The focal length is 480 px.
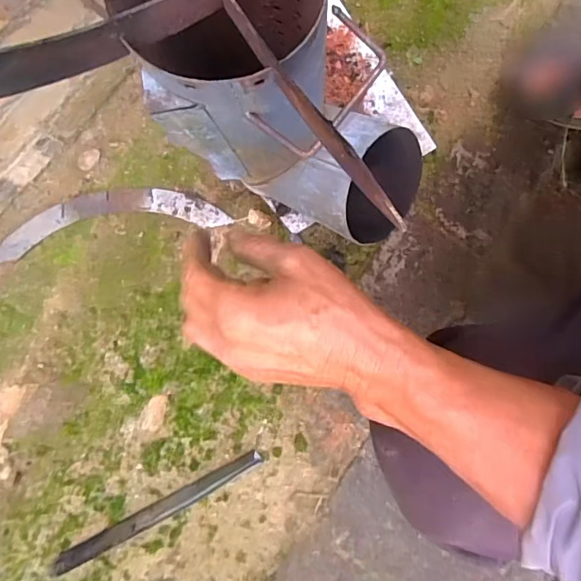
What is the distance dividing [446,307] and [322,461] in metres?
0.239

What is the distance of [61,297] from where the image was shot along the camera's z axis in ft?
2.124

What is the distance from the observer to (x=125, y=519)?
651 mm

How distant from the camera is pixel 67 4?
0.477m

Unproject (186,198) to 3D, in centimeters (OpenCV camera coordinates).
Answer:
(-13.0, -12.6, 62.7)

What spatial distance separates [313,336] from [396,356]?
0.161ft

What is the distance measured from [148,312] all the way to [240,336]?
392mm

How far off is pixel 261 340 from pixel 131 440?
1.404 feet

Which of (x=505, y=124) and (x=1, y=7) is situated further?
(x=505, y=124)

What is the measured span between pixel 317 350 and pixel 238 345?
0.146 ft

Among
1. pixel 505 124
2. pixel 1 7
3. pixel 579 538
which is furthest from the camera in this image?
pixel 505 124

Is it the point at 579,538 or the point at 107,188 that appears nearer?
the point at 579,538

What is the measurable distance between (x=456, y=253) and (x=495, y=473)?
1.272 ft

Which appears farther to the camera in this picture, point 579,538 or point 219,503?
point 219,503

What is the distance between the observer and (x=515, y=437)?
0.859 feet

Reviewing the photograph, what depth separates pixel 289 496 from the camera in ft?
2.094

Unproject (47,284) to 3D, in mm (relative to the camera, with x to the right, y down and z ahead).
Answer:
(-295, -20, 646)

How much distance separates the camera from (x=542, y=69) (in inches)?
22.11

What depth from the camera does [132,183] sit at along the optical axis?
2.110ft

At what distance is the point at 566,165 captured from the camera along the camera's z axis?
0.596 m

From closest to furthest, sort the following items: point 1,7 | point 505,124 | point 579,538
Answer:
1. point 579,538
2. point 1,7
3. point 505,124

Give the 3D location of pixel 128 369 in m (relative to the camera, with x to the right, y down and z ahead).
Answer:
(-0.193, 0.084, 0.655)

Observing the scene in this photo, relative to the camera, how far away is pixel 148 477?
2.142ft
